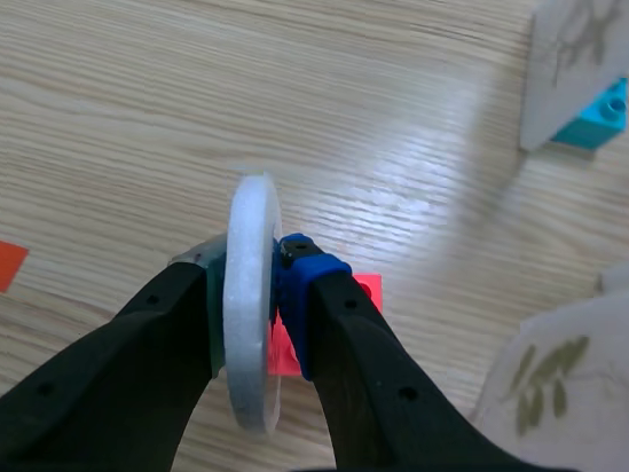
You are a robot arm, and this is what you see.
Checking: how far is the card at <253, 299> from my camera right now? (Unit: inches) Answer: ~3.5 in
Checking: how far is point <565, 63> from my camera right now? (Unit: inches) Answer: ~7.5 in
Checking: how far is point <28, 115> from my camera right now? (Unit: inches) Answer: ~8.3 in
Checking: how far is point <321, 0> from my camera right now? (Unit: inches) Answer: ~9.5 in
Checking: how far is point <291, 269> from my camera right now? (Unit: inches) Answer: ~4.3 in
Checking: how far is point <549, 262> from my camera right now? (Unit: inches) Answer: ~7.9 in
